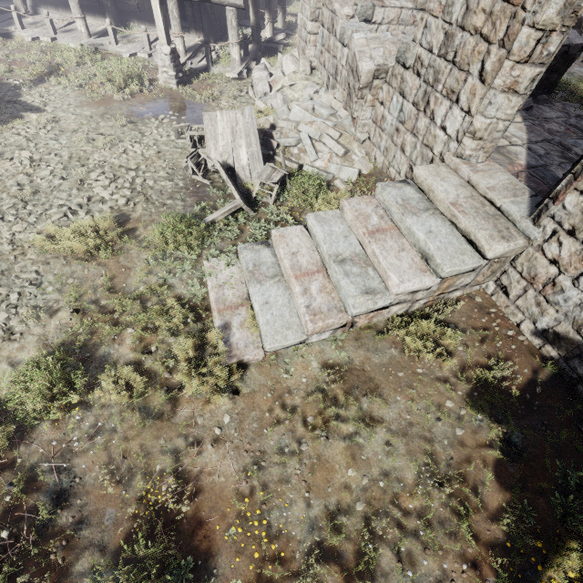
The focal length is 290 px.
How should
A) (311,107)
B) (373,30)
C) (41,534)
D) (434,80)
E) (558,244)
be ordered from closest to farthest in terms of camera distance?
(41,534)
(558,244)
(434,80)
(311,107)
(373,30)

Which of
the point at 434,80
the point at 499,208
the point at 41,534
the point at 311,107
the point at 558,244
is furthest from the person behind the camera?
the point at 311,107

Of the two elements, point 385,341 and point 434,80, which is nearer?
point 385,341

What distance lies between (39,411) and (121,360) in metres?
1.19

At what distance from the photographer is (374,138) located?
819 centimetres

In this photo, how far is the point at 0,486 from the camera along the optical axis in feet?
12.1

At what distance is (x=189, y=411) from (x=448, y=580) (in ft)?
13.2

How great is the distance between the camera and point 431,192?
18.2 feet

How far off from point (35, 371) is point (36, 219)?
156 inches

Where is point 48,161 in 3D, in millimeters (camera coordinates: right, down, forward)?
(-6422, -3434, 7711)

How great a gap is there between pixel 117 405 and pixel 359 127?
8.72 metres

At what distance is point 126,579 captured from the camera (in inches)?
144

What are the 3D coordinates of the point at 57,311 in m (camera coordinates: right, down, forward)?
(-4.11, 0.34, 5.13)

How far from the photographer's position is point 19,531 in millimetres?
3605

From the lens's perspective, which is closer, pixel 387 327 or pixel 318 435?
pixel 318 435

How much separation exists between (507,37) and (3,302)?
9.33 m

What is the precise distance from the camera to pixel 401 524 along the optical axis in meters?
3.83

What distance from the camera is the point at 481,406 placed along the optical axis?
444cm

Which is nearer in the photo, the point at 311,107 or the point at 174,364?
the point at 174,364

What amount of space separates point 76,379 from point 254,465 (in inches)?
120

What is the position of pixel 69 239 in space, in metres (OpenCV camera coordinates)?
(-4.60, -1.09, 6.04)

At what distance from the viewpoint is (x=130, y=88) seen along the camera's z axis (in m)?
10.4

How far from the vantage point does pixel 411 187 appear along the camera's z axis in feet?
19.2
